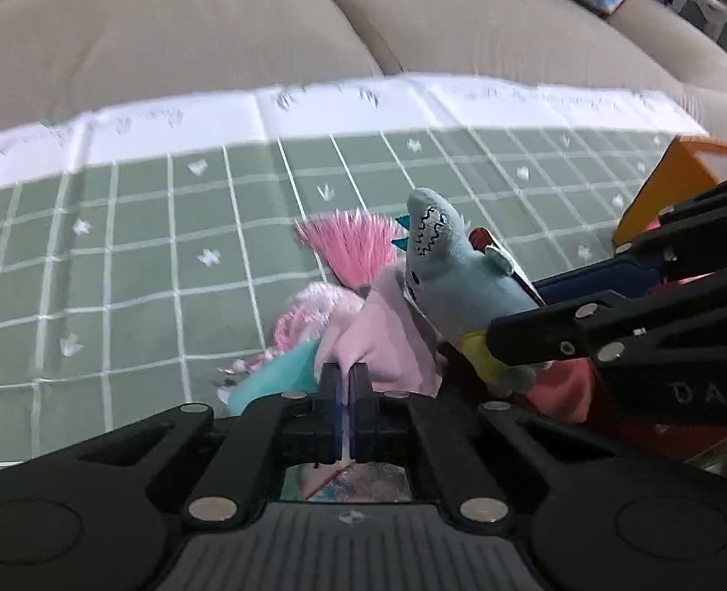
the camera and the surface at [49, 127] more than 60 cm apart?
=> nope
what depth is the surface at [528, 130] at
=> approx. 44.1 cm
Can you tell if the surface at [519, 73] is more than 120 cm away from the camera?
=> nope
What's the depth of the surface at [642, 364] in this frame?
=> approx. 8.5 cm
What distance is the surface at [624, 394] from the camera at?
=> approx. 9.0 cm
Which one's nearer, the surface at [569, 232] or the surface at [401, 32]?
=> the surface at [569, 232]
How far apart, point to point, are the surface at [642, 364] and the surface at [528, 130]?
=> approx. 41.7 cm
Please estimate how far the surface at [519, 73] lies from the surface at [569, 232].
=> approx. 31.2 cm
